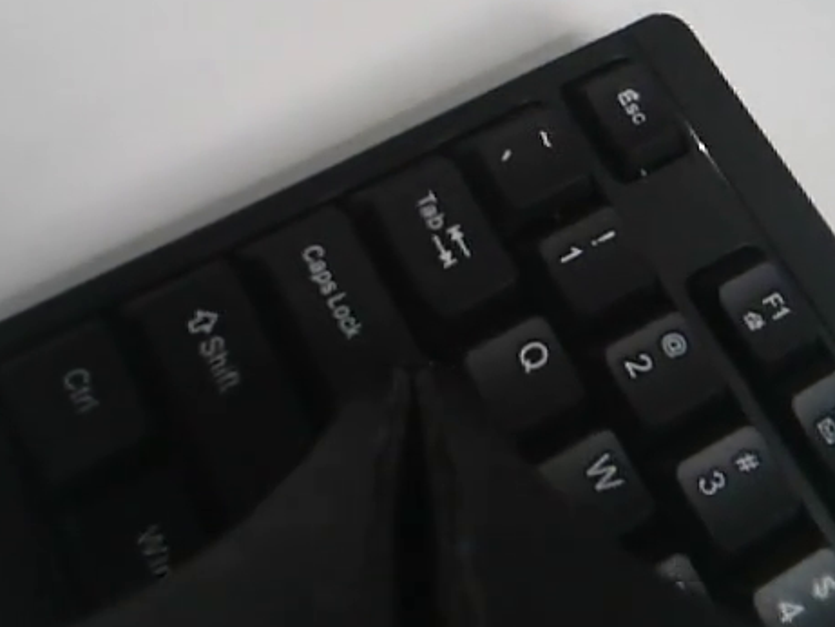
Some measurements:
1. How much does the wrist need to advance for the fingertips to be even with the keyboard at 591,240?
About 2.8 centimeters.
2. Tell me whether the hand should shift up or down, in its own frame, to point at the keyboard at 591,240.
It's up in the gripper's frame.
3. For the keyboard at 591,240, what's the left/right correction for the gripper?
Just about 2.8 centimeters right.
